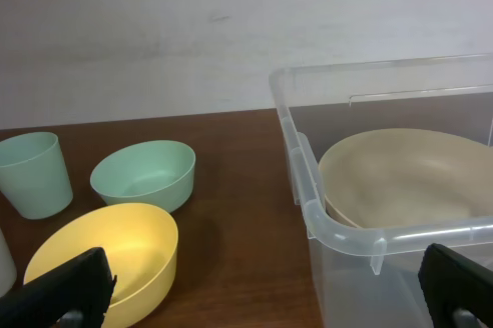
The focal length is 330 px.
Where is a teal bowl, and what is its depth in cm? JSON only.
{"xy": [144, 174], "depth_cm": 42.4}
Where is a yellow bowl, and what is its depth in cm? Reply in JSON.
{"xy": [131, 228], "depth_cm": 31.7}
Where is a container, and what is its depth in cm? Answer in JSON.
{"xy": [470, 97], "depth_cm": 40.5}
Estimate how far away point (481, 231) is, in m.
0.155
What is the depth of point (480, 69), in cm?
38.6
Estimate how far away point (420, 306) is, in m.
0.201
